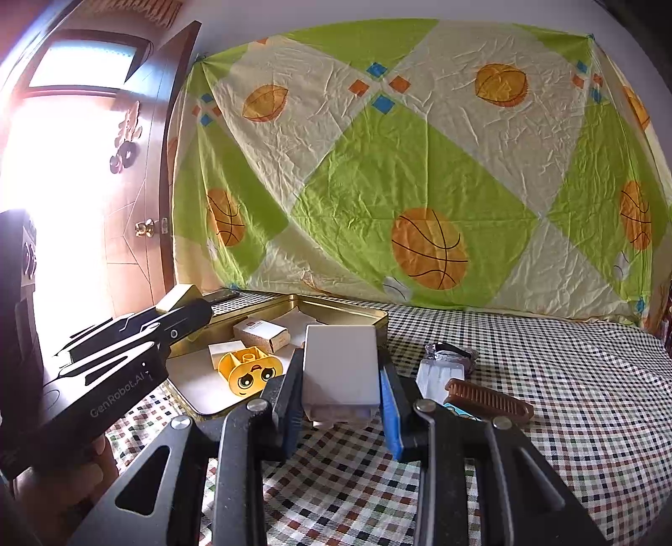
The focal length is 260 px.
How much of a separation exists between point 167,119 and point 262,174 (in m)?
0.51

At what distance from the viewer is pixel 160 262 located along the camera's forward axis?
2.383 ft

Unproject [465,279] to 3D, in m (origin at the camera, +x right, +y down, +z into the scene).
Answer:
(0.248, -0.018, 0.463)

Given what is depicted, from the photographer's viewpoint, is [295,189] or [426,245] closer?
[426,245]

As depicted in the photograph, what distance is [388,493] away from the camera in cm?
13.6

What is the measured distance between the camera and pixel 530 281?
41.3 cm

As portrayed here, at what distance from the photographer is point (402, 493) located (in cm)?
13.5

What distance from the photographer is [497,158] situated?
0.39 metres

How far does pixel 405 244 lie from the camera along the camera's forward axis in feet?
1.61

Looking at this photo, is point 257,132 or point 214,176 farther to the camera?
point 214,176

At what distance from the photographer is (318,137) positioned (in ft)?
1.62

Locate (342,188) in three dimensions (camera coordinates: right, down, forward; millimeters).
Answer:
(6, -210, 509)

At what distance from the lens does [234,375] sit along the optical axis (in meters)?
0.22

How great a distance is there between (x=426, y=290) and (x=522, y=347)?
0.757 ft

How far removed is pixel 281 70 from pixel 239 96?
0.14 meters

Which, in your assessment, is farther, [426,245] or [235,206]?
[235,206]

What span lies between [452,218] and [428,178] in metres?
0.09

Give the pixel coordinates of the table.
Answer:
(566,378)
